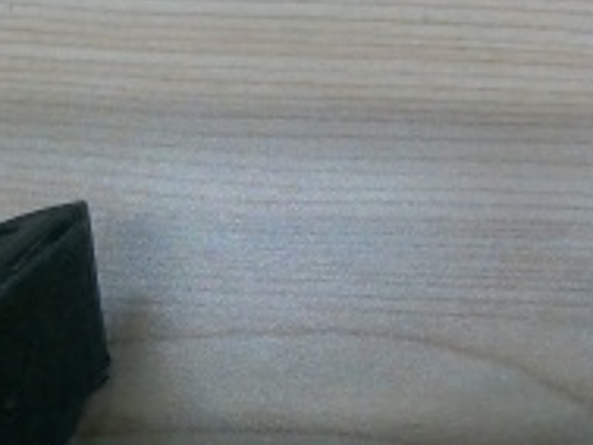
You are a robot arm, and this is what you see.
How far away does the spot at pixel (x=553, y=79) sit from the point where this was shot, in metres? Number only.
0.112
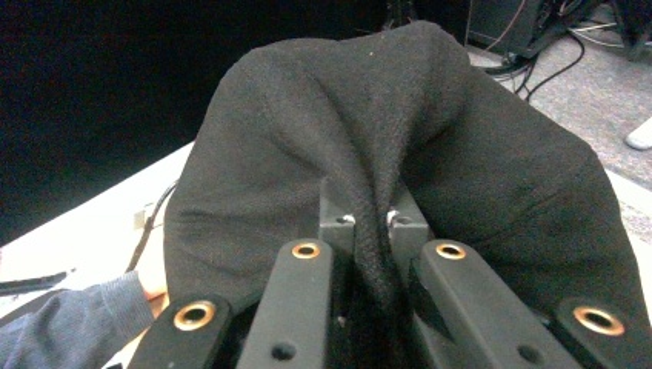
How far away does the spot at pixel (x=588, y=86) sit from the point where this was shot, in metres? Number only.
1.392
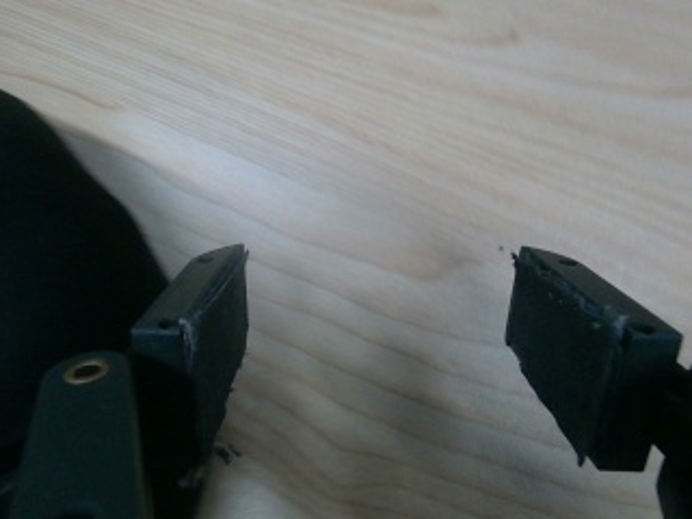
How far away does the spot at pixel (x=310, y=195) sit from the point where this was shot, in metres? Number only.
0.171
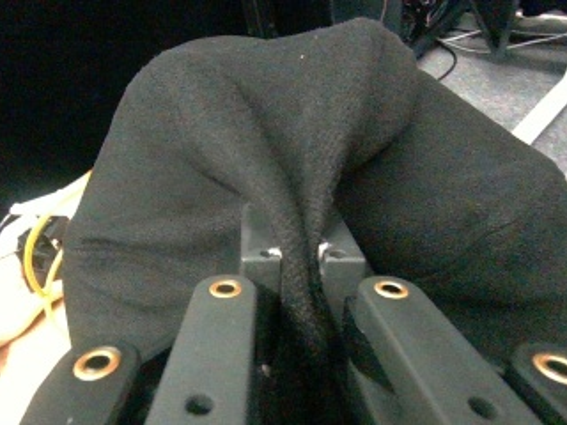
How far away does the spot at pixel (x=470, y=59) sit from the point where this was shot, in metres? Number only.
1.773
